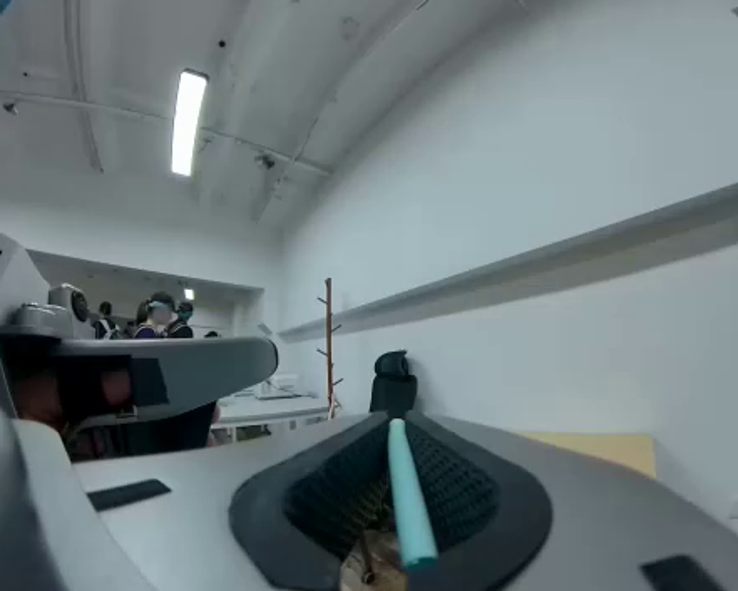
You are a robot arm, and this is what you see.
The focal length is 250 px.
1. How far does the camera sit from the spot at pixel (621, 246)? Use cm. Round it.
68
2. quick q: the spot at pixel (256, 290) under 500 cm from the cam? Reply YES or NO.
YES
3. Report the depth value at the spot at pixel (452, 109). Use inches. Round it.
50
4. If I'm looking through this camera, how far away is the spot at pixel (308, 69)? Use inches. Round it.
64
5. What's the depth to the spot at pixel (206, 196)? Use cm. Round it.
308
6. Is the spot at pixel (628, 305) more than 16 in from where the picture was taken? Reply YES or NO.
YES
